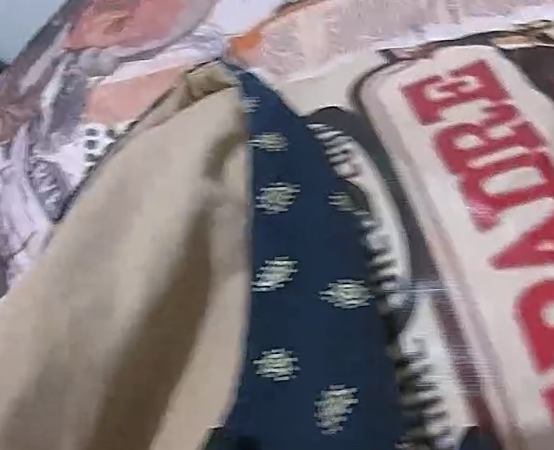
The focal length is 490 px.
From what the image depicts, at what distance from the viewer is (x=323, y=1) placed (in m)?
0.300

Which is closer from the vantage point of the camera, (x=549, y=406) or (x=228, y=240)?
(x=549, y=406)

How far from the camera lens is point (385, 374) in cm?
11.1

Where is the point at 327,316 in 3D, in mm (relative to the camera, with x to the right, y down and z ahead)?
(13, 23, 122)

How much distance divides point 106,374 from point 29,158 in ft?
1.037

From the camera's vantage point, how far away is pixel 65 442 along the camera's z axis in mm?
109

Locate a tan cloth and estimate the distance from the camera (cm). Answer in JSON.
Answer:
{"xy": [107, 314], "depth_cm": 12.8}

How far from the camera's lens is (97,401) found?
117mm

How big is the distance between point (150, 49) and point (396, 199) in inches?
10.97

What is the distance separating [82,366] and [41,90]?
0.382 m

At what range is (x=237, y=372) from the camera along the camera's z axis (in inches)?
4.78

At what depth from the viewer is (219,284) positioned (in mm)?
145

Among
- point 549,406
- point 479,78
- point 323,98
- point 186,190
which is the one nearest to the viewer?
point 549,406

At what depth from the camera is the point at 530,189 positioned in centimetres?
14.3

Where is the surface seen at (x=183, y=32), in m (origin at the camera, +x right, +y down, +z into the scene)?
(-0.074, -0.149, 0.355)

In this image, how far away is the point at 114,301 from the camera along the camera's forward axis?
131 millimetres

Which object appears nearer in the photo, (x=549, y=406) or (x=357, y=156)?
(x=549, y=406)

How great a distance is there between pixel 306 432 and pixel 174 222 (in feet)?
0.245
